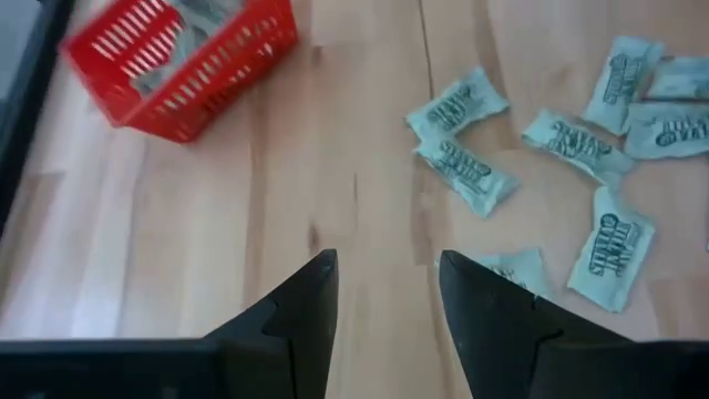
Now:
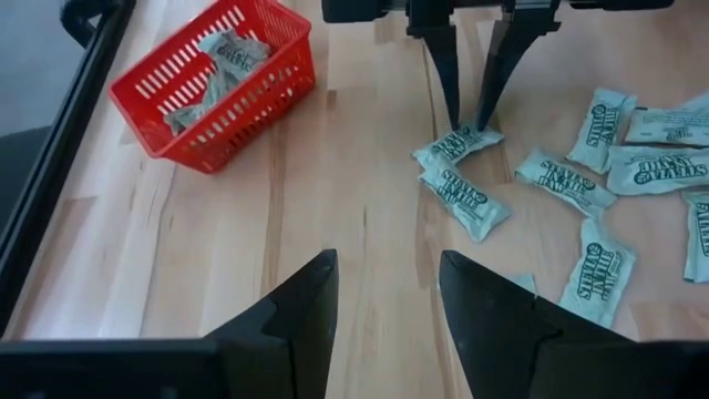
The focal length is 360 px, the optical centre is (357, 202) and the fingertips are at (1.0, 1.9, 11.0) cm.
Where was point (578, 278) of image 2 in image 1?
[590, 253]
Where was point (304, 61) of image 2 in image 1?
[283, 12]
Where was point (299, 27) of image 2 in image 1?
out of view
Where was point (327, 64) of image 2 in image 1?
[310, 16]
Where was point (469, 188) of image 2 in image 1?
[470, 160]
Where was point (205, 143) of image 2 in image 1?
[175, 109]
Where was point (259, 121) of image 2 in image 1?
[236, 83]
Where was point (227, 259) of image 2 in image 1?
[208, 237]
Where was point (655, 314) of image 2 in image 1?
[673, 291]
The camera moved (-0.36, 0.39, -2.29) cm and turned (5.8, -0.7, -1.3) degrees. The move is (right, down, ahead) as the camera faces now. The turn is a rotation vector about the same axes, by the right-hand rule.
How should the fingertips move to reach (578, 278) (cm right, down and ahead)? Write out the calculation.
Same point in image 1: (590, 253)
Lens distortion: small
Without the rotation = (590, 253) rotated by (-5.8, 0.7, 1.3) degrees = (600, 297)
Parallax in x = 600 - 578 = 22 px
Pixels from centre = 600 - 357 = 243 px
Depth = (focal length · move right - pixels from centre · move ahead) / parallax = (360 · (-0.36) - 243 · (-2.29)) / 22 = (-129.6 - (-556.47)) / 22 = 426.87 / 22 = 19.4 cm
Right of the camera ≈ 12.1 cm
Down from the camera ≈ 4.1 cm
From the fingertips = (right, down, depth) - fingertips = (12.1, 4.1, 19.4) - (1.0, 1.9, 11.0) = (11.1, 2.2, 8.4) cm
Is that point where the fingertips would close? no
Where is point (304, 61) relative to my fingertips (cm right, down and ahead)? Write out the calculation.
Same point in image 1: (283, 12)
Lens distortion: small
Without the rotation = (283, 12) rotated by (-5.8, 0.7, 1.3) degrees = (295, 55)
Parallax in x = 295 - 304 = -9 px, too small to triangulate
Depth by eye ≈ 28.4 cm
Right of the camera = (x - centre x) · depth / focal length = (304 - 357) · 28.4 / 360 = -4.2 cm
Down from the camera = (y - centre y) · depth / focal length = (61 - 202) · 28.4 / 360 = -11.1 cm
From the fingertips = (right, down, depth) - fingertips = (-4.2, -11.1, 28.4) - (1.0, 1.9, 11.0) = (-5.2, -13.0, 17.4) cm
Is that point where the fingertips would close? no
